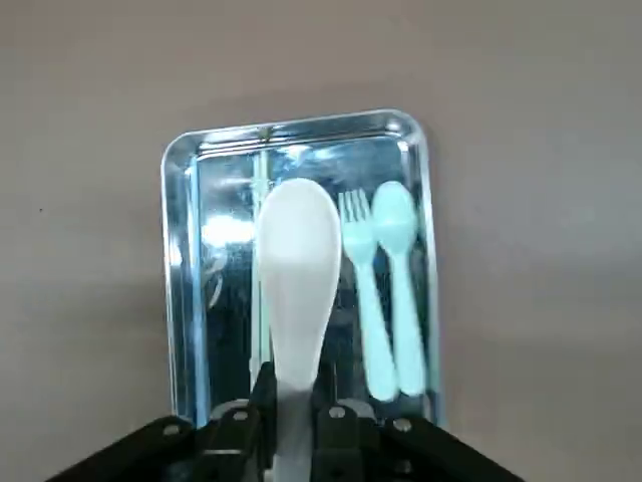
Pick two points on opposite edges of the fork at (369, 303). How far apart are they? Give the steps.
Physical size ≈ 15.9 cm
Edge pixels: (351, 191), (386, 401)
Apparent size = √((386 - 351)² + (401 - 191)²) = 213 px
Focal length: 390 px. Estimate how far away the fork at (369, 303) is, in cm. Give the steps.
Depth = focal length · physical size / apparent size = 390 · 15.9 / 213 = 29.1 cm
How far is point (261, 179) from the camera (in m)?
0.315
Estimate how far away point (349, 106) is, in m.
0.307
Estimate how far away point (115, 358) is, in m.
0.333
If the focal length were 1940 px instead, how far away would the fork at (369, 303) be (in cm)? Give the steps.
Depth = focal length · physical size / apparent size = 1940 · 15.9 / 213 = 144.8 cm
